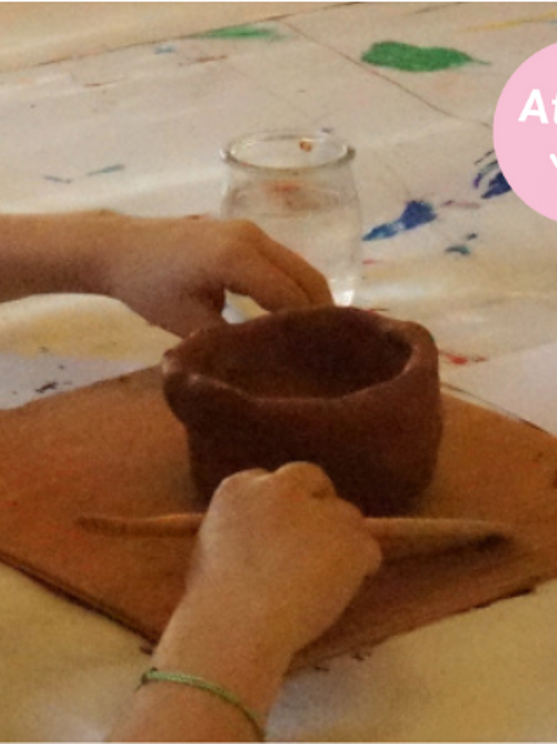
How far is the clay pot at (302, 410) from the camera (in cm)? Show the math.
Edge pixels: (165, 400), (443, 402)
Real span ≈ 10.6 cm
Span in pixels = √((443 − 165)² + (402 − 400)²) = 278 px
Focal length ≈ 3010 px
Distance from the camera = focal length × real span / span in pixels = 3010 × 10.6 / 278 = 114.8 cm
